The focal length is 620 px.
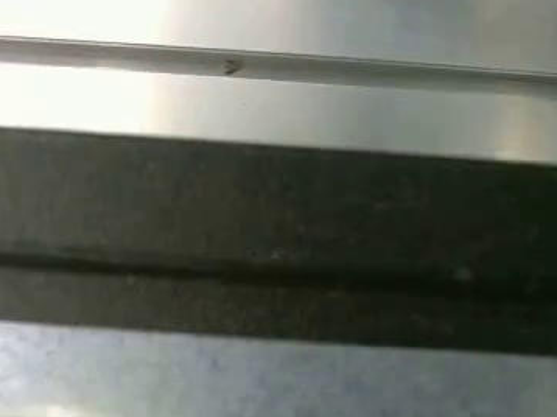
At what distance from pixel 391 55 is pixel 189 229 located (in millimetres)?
200

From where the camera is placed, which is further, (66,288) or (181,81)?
(181,81)

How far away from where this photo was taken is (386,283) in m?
0.04

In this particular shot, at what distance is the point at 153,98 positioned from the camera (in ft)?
0.73

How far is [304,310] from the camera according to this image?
3.8cm

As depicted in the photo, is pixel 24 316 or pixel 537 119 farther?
pixel 537 119

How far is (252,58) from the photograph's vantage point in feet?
0.75

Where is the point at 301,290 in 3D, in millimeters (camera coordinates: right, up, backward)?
(1, -5, -38)

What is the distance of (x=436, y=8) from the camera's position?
0.748 feet

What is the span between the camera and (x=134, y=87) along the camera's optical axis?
223 millimetres

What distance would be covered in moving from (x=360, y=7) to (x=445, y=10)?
31 millimetres

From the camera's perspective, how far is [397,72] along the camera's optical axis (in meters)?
0.23

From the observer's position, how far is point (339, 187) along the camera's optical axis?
0.04 metres

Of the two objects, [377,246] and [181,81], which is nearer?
[377,246]

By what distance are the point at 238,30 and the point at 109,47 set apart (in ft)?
0.15

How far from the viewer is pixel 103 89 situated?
0.731 ft

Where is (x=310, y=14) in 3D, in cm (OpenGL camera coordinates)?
(1.1, 6.9, -22.7)

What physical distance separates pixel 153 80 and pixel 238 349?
0.652ft

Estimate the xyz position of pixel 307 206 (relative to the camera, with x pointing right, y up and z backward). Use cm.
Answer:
(0.2, 0.0, -3.9)

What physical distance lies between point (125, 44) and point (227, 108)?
4.3 centimetres

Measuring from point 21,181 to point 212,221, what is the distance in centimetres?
1.2
